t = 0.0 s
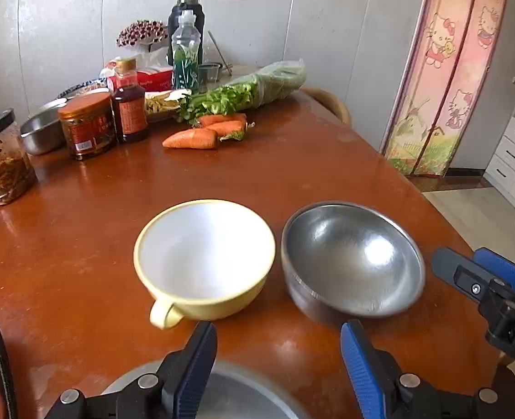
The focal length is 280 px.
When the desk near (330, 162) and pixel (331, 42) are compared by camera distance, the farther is pixel (331, 42).
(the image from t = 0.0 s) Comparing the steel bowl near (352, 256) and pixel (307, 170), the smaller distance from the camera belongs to the steel bowl near (352, 256).
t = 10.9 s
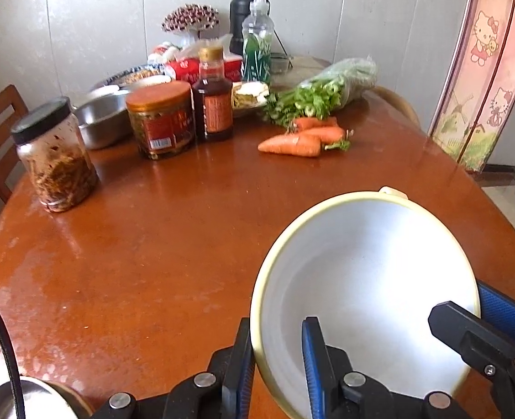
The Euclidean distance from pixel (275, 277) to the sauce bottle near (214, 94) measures 345 mm.
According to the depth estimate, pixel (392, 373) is 116 mm from the camera.
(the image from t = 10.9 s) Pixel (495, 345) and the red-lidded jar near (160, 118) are 417 mm apart.
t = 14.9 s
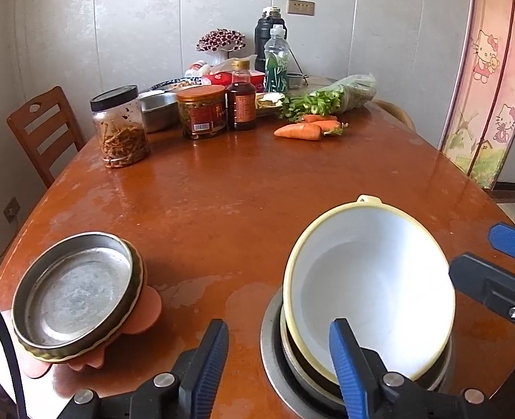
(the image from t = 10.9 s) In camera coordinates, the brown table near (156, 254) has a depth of 273 mm.
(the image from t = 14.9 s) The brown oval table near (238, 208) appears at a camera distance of 359 mm.
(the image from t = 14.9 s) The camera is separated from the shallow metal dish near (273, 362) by 155 mm.
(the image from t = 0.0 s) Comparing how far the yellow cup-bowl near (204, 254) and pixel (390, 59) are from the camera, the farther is pixel (390, 59).
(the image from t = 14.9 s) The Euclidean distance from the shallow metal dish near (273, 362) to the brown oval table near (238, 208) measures 227 mm.
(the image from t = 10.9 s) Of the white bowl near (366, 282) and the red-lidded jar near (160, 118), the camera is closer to the white bowl.
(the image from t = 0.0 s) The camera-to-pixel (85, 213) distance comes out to 313 mm.
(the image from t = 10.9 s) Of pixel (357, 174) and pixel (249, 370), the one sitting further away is pixel (357, 174).
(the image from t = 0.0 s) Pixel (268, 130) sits 515 mm from the camera.
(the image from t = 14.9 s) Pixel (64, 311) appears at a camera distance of 203 mm.
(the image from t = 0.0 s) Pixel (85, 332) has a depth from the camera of 193 mm.
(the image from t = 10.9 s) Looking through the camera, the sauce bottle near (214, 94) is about 385 mm away.
